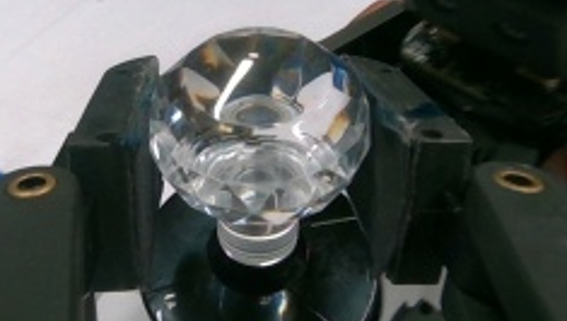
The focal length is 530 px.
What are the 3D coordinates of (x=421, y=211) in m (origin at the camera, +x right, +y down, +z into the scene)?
(0.021, 0.008, 0.083)

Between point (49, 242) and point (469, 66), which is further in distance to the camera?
point (469, 66)

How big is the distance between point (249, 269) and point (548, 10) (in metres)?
0.08

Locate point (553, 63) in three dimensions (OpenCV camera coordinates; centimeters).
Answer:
(6.2, -2.3, 12.8)

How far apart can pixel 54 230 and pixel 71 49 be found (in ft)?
1.17

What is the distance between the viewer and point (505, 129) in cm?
15.0

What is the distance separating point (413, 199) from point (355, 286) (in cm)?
3.3

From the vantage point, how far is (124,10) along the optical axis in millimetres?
430

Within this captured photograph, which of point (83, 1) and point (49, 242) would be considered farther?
point (83, 1)

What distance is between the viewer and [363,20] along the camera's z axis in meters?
0.18

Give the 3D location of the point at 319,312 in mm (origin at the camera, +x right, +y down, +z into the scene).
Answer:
(7, 29, 104)

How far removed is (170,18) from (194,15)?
0.02m

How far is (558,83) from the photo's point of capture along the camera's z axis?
14.1cm

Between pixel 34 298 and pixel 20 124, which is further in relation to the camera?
pixel 20 124

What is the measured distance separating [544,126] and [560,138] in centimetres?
1.7

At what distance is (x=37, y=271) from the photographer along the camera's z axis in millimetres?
57

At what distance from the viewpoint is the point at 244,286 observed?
10.1 cm

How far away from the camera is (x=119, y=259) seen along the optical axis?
82 mm

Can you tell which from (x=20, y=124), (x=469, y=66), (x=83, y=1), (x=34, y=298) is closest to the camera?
(x=34, y=298)

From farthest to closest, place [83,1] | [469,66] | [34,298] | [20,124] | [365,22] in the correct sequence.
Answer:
[83,1] → [20,124] → [365,22] → [469,66] → [34,298]

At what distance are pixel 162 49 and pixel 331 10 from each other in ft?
0.53

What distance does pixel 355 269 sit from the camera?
10.9 cm

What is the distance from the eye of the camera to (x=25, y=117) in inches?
12.58
